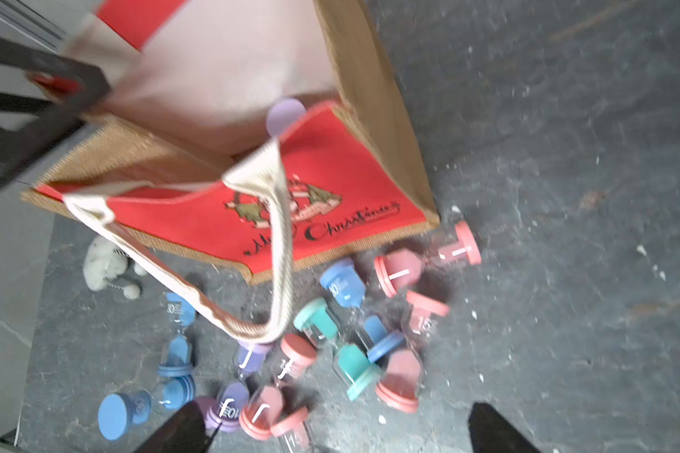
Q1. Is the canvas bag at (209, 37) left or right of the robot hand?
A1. left

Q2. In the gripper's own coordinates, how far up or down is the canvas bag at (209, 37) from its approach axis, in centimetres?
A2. up: 10.9cm

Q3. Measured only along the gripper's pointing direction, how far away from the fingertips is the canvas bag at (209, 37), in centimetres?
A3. approximately 22.3cm

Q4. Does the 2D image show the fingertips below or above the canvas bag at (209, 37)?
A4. below

